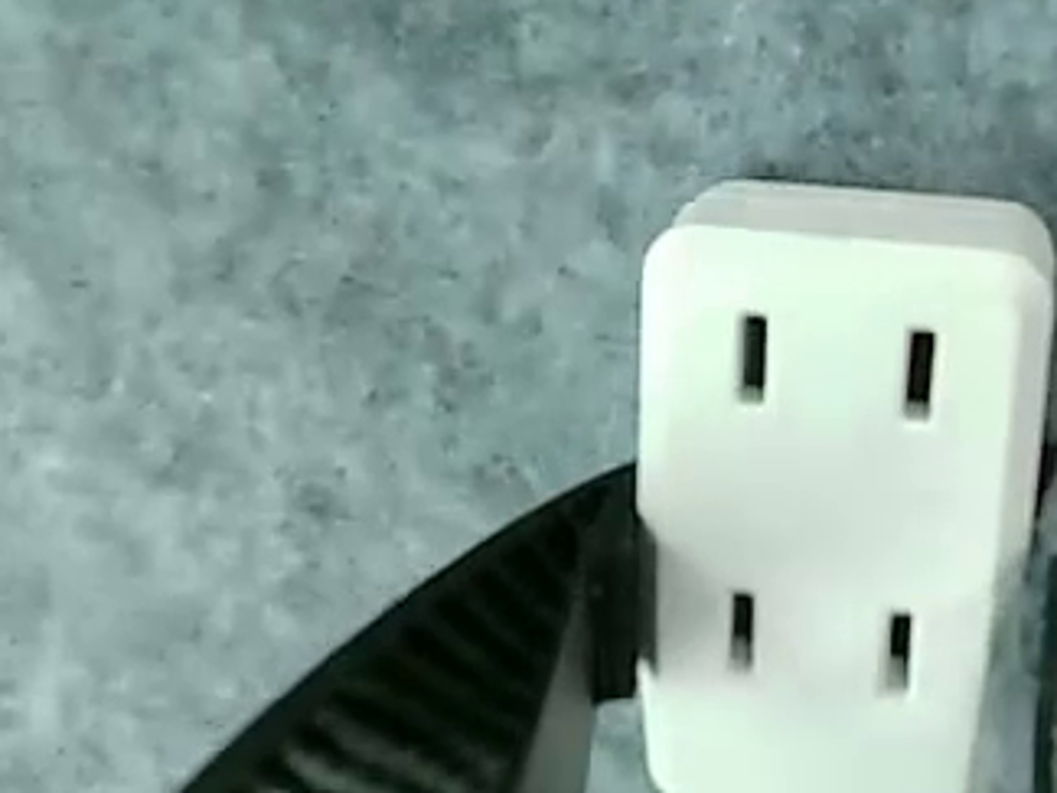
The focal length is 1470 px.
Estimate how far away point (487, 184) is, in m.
0.123
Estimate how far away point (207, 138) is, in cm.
12.5
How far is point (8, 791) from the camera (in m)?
0.154
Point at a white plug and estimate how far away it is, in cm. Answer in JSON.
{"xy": [846, 344], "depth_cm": 10.7}
